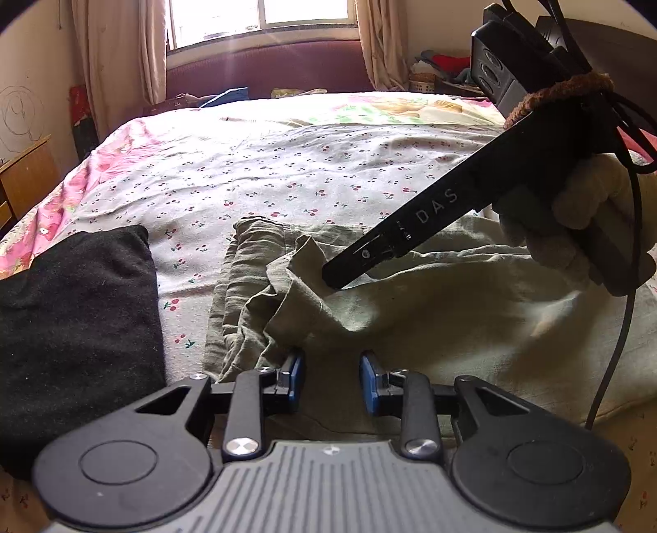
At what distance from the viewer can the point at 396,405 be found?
96mm

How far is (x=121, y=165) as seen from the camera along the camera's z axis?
533 millimetres

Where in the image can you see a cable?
[616,353]

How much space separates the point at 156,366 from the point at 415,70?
231.3cm

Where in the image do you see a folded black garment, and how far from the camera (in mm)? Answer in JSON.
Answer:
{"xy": [74, 320], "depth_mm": 161}

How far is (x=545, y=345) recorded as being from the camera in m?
0.16

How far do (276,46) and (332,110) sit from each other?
148.1 centimetres

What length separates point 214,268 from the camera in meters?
0.24

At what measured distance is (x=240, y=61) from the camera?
1.58 meters

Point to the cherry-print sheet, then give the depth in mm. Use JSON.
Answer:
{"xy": [288, 181], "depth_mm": 390}

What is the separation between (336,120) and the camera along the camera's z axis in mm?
622

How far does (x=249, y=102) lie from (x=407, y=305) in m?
1.09

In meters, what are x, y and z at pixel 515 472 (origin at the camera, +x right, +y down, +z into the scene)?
(0.038, 0.039, 0.046)

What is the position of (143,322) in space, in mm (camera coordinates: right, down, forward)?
(-128, 25, 181)

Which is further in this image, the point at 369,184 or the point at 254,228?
the point at 369,184

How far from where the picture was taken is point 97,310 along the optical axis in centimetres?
17.3

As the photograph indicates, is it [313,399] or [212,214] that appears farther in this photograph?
[212,214]

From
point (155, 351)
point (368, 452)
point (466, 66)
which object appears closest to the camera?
point (368, 452)

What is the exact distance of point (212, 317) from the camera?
0.20 m

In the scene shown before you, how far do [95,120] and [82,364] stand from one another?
7.647 ft
